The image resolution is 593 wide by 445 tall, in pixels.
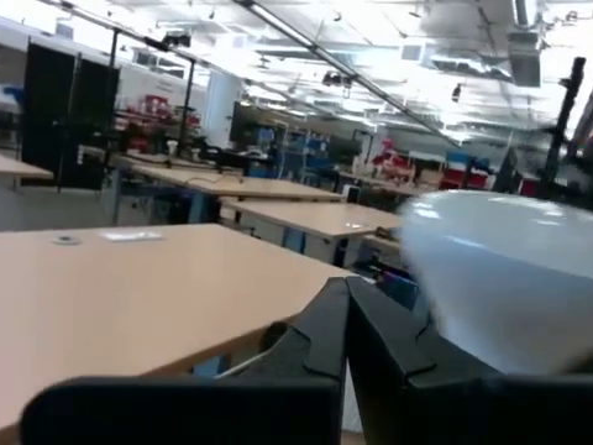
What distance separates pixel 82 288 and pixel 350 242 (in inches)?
65.55

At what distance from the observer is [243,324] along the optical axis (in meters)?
0.786

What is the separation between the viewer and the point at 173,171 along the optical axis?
297.6 centimetres

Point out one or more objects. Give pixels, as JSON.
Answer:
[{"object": "globe", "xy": [533, 278]}]

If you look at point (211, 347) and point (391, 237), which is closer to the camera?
point (211, 347)

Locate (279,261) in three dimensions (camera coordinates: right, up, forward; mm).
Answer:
(-51, -123, 1271)

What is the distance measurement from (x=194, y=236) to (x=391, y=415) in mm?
1358

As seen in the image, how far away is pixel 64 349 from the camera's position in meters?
0.595

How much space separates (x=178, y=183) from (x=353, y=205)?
1.527 metres

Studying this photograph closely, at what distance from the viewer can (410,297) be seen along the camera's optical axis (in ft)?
7.345

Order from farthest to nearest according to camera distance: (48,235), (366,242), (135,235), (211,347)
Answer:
1. (366,242)
2. (135,235)
3. (48,235)
4. (211,347)

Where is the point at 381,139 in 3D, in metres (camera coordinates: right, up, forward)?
(1.079, 1.058, 5.055)

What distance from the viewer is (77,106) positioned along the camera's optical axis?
11.692ft

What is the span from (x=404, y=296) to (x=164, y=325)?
177.7cm

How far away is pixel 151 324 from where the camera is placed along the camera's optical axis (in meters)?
0.720

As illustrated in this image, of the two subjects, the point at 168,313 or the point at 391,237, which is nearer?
the point at 168,313

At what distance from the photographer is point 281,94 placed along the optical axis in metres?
5.275

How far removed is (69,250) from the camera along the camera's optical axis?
101.3cm
